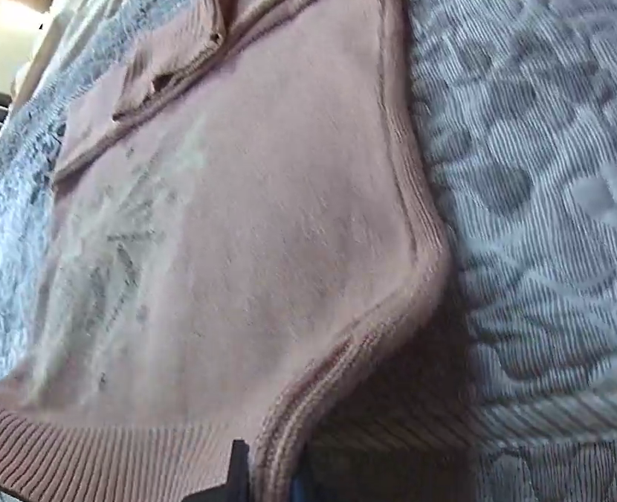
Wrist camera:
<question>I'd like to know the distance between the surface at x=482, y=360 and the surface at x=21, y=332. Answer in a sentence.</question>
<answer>The distance is about 49.8 centimetres.</answer>
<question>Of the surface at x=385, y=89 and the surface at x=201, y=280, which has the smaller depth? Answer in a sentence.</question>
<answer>The surface at x=385, y=89 is in front.</answer>
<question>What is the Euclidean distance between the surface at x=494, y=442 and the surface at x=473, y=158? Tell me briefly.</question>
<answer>Approximately 11.4 centimetres.</answer>
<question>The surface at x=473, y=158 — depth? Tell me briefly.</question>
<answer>18.4 centimetres or so.</answer>
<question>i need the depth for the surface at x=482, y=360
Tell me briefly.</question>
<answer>About 16.1 centimetres.</answer>
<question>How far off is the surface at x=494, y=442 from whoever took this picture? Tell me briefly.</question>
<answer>Around 14.8 centimetres.</answer>
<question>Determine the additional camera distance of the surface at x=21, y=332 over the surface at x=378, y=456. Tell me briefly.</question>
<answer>About 27.5 centimetres further away.</answer>
